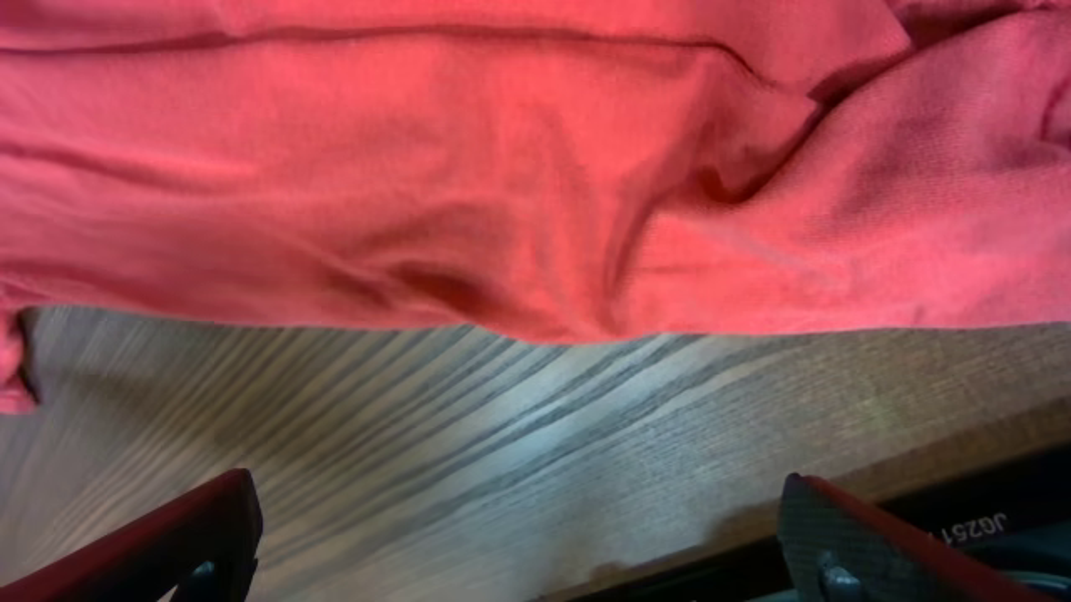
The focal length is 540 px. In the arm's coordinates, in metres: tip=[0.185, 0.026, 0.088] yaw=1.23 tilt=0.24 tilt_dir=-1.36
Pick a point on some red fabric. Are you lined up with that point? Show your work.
Red fabric: pixel (556, 169)
Spot straight below the gripper: (594, 249)
Gap right in the picture ≈ -0.013 m
Gap up in the picture ≈ 0.025 m
Picture right, in the arm's axes = (cos(yaw), sin(yaw)) = (cos(1.23), sin(1.23)) = (0.334, 0.942)
Picture up, in the arm's axes = (-sin(yaw), cos(yaw)) = (-0.942, 0.334)
Move = gap right × picture right + gap up × picture up = -0.013 × (0.334, 0.942) + 0.025 × (-0.942, 0.334) = (-0.028, -0.004) m
Target = tip + move = (0.185, 0.026) + (-0.028, -0.004) = (0.157, 0.022) m
Distance to move = √((-0.028)² + (-0.004)²) = 0.028 m
Lined up (within 0.02 m)? 0.028 ≥ 0.02, so no
